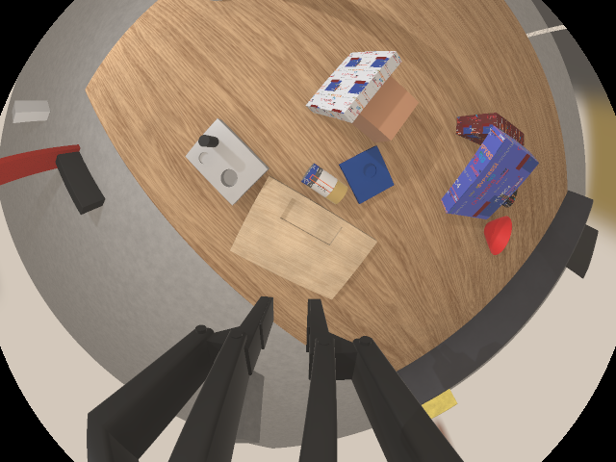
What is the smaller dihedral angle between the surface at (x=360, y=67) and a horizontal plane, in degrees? 58
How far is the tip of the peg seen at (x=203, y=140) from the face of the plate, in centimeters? 4
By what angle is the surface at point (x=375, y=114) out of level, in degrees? 0
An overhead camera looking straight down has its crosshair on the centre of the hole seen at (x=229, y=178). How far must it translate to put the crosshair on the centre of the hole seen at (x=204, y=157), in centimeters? 5
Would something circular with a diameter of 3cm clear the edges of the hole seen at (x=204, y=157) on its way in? Nope.
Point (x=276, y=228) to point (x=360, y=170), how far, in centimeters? 16
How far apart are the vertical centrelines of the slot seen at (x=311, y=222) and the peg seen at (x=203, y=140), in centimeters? 19
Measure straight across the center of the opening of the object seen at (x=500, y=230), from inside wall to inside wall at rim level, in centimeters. 9
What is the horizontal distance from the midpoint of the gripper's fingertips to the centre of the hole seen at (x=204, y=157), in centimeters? 16
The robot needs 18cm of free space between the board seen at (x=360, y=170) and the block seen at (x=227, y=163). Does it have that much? Nope.
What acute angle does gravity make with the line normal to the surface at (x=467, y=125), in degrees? 90
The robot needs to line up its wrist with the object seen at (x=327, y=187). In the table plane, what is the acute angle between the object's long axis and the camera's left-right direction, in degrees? 34
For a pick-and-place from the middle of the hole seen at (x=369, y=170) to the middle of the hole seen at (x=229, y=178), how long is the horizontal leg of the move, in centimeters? 21
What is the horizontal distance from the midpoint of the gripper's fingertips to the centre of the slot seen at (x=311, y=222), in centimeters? 4
